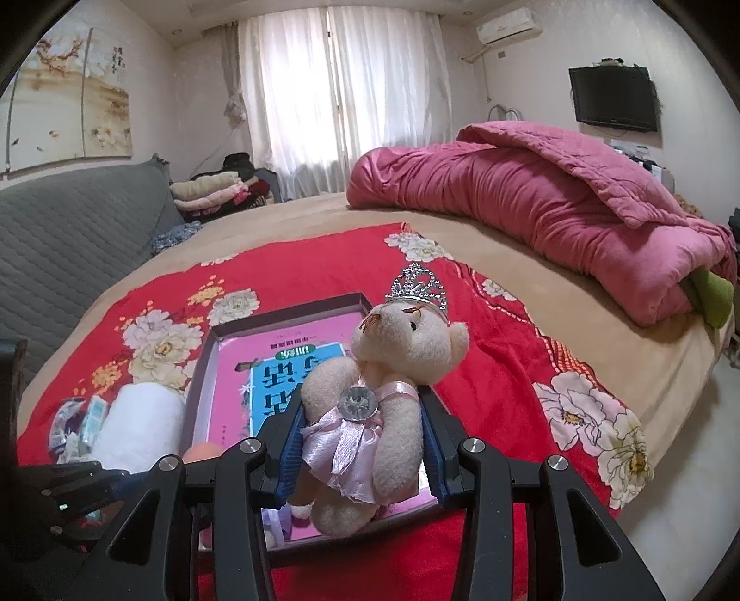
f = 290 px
Query: Could you check which is nearer to the camera, the bunched pink quilt at (532, 208) or the cream teddy bear at (393, 361)?
Result: the cream teddy bear
Query: Let me know the depth of the spot at pixel (305, 215).
Result: 1166 millimeters
Query: What's the camera's distance to the spot at pixel (502, 176)?
Result: 589 millimeters
Query: Estimate the distance from the camera to the spot at pixel (411, 162).
Result: 972 millimeters
Query: What's the depth of the spot at pixel (373, 477) in this frame?
Result: 86 millimeters
Query: What's the depth to the spot at pixel (272, 135)?
Result: 2214 millimeters
